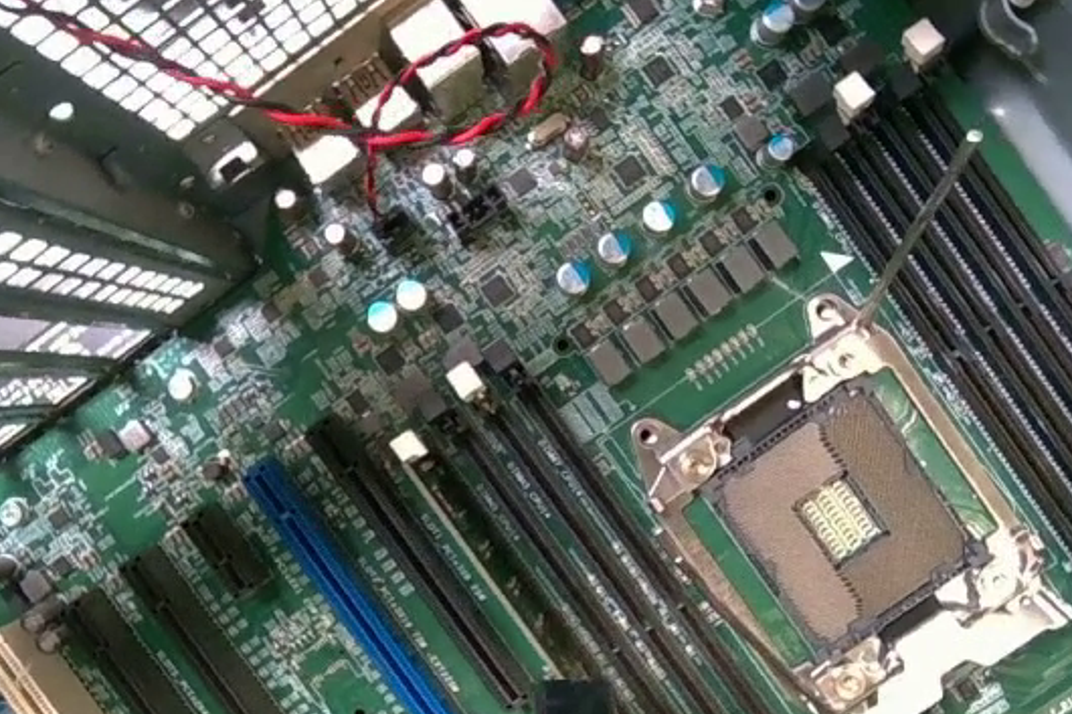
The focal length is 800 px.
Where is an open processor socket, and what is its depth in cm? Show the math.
Position in the image: (844, 520)
Edges: (753, 393), (948, 676)
Apparent size = √((948 - 753)² + (676 - 393)²) = 344 px
True size ≈ 8.6 cm
Depth = focal length · true size / apparent size = 800 · 8.6 / 344 = 20.0 cm
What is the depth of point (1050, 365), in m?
0.201
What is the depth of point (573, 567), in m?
0.212
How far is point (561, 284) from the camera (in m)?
0.201
